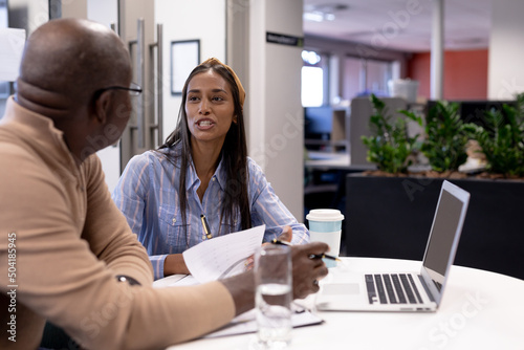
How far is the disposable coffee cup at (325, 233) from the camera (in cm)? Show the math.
Edge pixels: (328, 208), (328, 267)
Physical size ≈ 16.8 cm
Size in the image = 267 − 208 = 59 px
Focal length ≈ 520 px
Depth = focal length × physical size ÷ size in the image = 520 × 16.8 ÷ 59 = 148.1 cm
